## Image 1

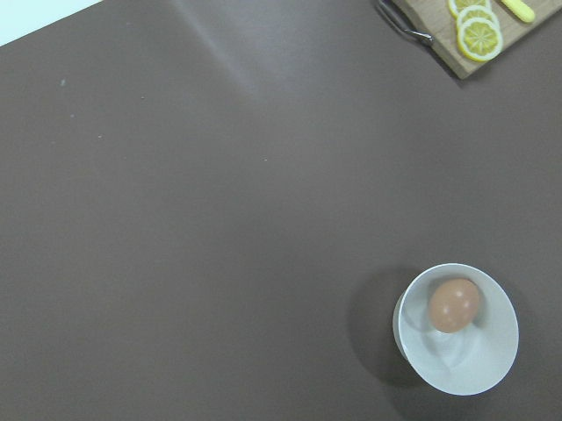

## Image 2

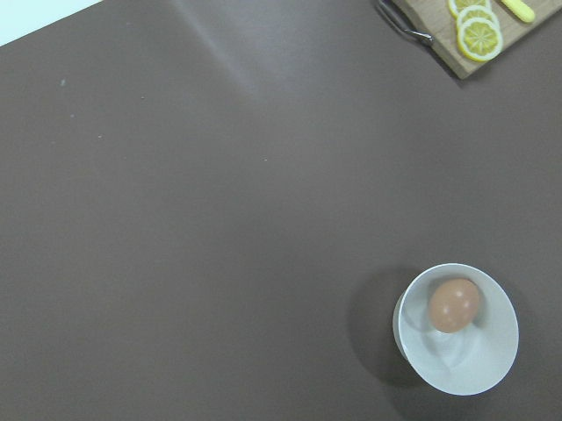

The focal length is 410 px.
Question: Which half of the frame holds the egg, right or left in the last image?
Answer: right

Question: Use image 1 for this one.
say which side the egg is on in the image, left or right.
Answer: right

